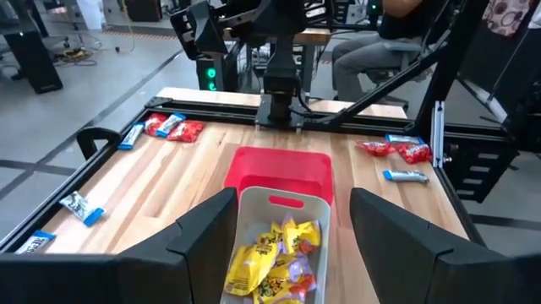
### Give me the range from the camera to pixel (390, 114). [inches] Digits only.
30.9

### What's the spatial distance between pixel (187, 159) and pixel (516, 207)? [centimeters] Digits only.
197.8

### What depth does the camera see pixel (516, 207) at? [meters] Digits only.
1.634

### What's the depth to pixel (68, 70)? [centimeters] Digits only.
322.0

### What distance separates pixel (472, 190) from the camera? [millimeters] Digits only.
747

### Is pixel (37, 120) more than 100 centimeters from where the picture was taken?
Yes.

